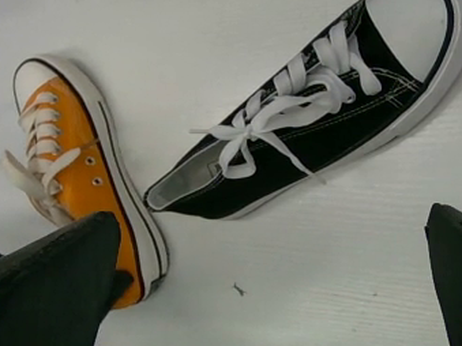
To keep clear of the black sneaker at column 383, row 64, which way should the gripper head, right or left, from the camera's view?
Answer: left
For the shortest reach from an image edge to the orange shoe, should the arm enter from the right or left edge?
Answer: left
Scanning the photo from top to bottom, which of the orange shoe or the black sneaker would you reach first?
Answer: the black sneaker
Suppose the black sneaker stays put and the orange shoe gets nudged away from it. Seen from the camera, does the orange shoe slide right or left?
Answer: left
